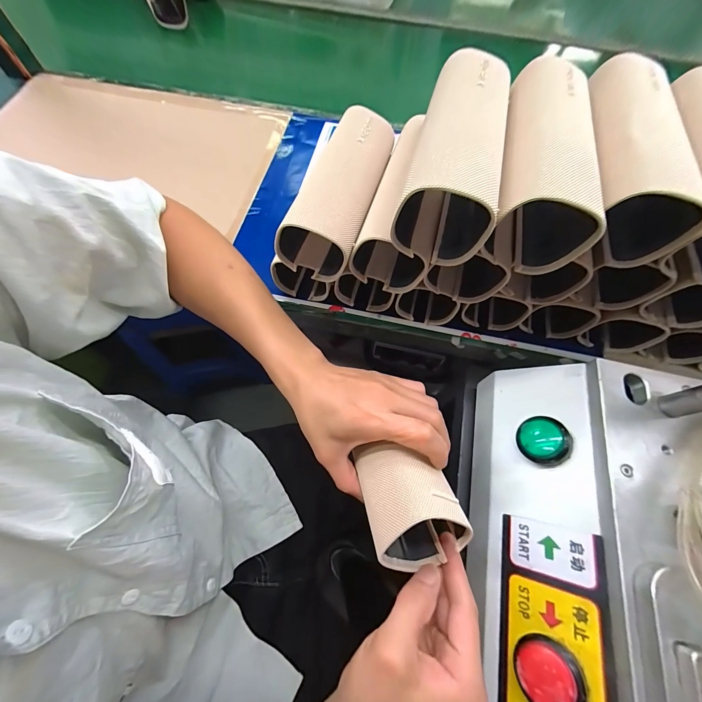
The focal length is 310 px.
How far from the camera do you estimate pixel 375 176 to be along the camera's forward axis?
325 mm

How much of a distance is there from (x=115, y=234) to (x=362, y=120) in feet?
0.870

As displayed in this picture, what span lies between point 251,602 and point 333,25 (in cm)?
129.2

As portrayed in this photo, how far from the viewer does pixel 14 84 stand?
528mm

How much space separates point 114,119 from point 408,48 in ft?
2.523

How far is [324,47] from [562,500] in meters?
1.270

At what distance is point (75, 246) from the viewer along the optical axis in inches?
8.57

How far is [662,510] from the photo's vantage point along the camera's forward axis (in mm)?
237

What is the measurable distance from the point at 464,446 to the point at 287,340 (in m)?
0.260

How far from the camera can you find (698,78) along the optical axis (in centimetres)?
28.4

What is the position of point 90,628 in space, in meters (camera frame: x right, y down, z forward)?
(-0.200, 0.213, 0.236)

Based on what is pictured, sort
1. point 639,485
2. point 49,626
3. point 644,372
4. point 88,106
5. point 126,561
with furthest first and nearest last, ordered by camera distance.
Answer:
point 88,106 → point 644,372 → point 639,485 → point 126,561 → point 49,626

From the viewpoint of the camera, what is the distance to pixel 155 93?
0.519 meters

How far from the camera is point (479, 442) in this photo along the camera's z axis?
0.365 m

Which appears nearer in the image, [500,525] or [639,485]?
[639,485]

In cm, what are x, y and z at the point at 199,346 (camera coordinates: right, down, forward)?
(-39.9, -1.1, 80.6)

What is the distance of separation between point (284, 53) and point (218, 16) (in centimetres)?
22.7

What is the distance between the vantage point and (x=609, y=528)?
9.34 inches

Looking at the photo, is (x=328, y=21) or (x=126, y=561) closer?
(x=126, y=561)

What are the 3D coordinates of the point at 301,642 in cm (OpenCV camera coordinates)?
(-6.3, 36.9, 38.8)

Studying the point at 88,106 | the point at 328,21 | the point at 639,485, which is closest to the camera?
the point at 639,485

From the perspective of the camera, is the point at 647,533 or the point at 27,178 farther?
the point at 647,533

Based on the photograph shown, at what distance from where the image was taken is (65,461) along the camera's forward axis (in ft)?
0.645
